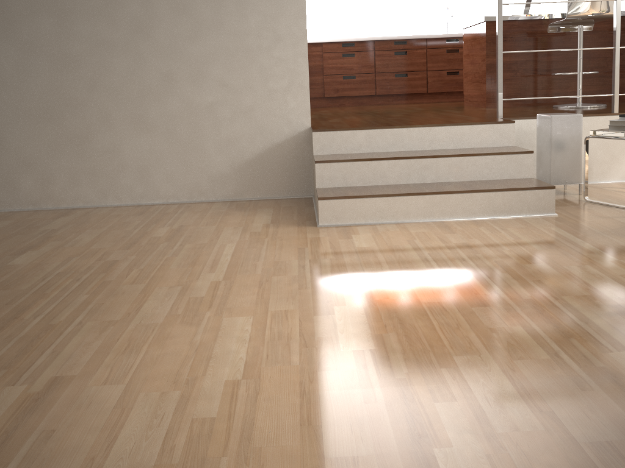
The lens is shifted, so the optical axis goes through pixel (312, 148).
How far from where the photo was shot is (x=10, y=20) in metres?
3.25

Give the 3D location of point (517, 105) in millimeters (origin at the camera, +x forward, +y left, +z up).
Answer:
(4701, -1807, 383)

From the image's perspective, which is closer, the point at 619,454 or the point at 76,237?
the point at 619,454

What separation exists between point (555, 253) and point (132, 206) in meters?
2.44

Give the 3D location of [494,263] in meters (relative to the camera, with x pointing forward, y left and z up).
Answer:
(2.04, -0.69, -0.44)

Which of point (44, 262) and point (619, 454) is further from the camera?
point (44, 262)

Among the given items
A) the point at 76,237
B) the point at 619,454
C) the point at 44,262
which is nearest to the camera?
the point at 619,454

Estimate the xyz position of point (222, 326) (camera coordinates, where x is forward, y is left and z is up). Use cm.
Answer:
(159, 27, -53)

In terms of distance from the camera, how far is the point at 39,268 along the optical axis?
2.22 meters

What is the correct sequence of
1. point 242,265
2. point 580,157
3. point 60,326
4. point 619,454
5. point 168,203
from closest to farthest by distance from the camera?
point 619,454 → point 60,326 → point 242,265 → point 580,157 → point 168,203

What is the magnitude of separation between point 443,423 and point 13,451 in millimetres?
871

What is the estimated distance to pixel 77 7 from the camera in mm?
3254

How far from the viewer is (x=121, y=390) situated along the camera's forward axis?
127 centimetres

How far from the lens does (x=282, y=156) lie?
3.40 m

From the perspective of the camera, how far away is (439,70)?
635 cm

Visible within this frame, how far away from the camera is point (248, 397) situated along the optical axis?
1.22 m

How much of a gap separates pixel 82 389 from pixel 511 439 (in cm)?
97

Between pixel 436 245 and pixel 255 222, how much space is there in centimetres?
100

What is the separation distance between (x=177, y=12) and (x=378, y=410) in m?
2.72

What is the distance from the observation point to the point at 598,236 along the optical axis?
7.67 feet

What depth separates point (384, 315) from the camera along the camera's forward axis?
5.33 ft

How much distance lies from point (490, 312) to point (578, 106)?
3.06m

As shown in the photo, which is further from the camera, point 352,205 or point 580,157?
point 580,157
